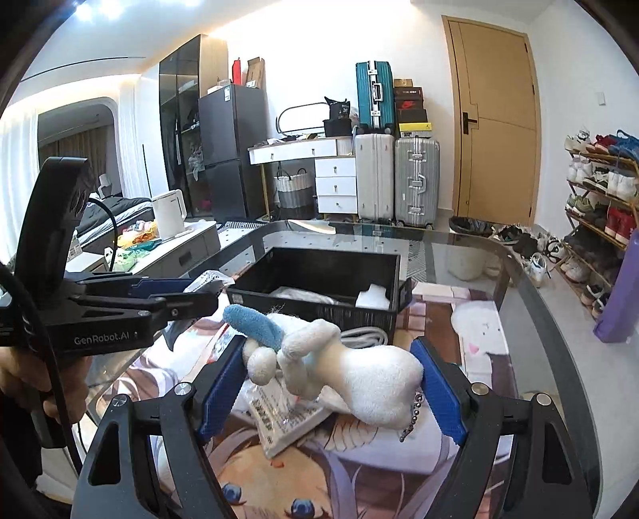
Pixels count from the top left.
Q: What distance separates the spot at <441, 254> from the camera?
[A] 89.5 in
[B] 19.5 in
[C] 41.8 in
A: B
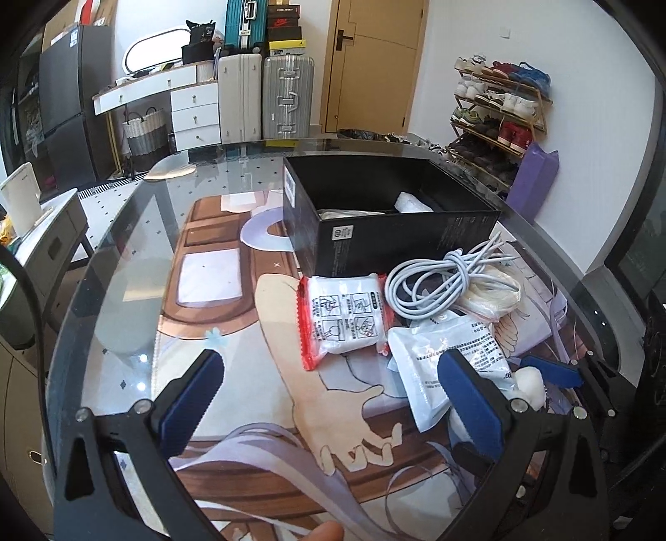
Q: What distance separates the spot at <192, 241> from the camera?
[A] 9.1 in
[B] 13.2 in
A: A
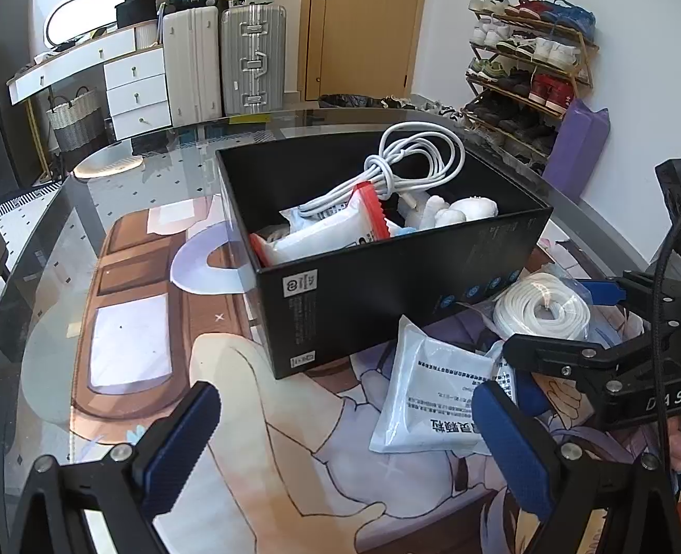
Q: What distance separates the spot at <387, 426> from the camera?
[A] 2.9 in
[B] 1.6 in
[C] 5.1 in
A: C
